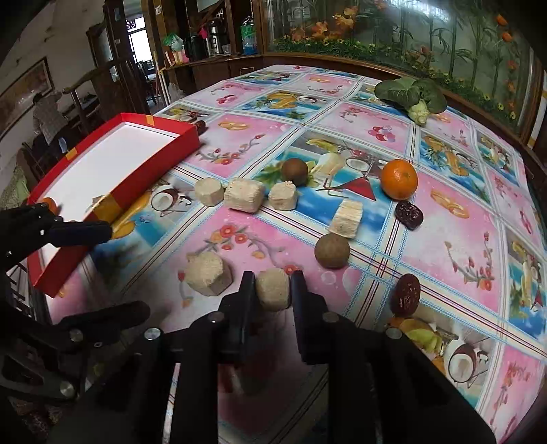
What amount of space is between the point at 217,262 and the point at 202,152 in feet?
0.55

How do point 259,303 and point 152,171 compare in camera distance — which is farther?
point 152,171

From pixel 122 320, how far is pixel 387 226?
19.1cm

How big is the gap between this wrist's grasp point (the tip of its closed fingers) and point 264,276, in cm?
1.3

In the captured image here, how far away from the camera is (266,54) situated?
1.07 m

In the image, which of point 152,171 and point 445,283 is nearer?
point 445,283

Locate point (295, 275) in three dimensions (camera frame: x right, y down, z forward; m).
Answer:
(0.014, 0.028, 0.116)

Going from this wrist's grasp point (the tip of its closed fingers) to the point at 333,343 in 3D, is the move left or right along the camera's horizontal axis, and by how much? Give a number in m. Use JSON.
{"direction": "right", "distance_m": 0.022}

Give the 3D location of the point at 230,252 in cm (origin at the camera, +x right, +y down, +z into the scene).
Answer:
(-2.9, 1.9, 14.7)

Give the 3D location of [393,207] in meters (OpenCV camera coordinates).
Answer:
(0.107, -0.015, 0.162)

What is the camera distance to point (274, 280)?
11.8cm

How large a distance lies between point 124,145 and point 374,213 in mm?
361

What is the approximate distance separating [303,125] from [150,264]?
0.24 metres

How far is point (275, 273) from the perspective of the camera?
12.1 cm

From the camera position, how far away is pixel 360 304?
0.383 ft

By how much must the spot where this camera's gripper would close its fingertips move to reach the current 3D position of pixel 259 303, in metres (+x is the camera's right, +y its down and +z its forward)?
(-0.008, 0.010, -0.011)

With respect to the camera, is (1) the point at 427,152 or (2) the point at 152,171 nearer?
(2) the point at 152,171

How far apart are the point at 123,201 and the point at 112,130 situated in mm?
271

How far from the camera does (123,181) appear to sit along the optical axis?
16.6 centimetres

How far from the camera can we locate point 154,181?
0.20m

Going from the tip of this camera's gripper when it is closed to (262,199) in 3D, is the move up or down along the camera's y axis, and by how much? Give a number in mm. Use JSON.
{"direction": "up", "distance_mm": 56}

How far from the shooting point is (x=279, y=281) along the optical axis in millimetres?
118

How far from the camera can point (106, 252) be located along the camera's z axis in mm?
151

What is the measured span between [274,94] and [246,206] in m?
0.31

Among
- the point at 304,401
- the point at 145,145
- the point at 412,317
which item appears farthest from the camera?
the point at 145,145

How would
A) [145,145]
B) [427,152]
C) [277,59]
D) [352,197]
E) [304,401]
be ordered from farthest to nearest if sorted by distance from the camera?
[277,59]
[145,145]
[427,152]
[352,197]
[304,401]

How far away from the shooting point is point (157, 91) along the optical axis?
5.382 ft
